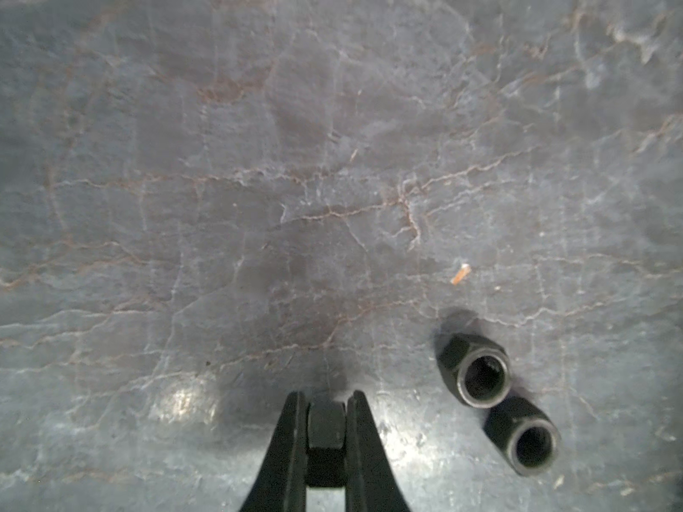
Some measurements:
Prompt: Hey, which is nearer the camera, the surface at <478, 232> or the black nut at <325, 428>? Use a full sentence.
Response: In the comparison between the surface at <478, 232> and the black nut at <325, 428>, the closer to the camera is the black nut at <325, 428>.

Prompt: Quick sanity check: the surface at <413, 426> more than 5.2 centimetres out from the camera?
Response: Yes

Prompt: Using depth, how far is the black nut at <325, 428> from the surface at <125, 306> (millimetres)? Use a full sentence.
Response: Measured in 3D, the distance from the black nut at <325, 428> to the surface at <125, 306> is 74 millimetres.

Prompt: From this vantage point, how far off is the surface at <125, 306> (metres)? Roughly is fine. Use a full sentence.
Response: The camera sees the surface at <125, 306> at a depth of 0.09 metres.

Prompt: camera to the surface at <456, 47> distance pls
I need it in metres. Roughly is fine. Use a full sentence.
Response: The camera is separated from the surface at <456, 47> by 0.10 metres.

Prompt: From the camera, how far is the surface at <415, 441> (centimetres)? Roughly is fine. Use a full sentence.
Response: Relative to the camera, the surface at <415, 441> sits at a depth of 11 centimetres.

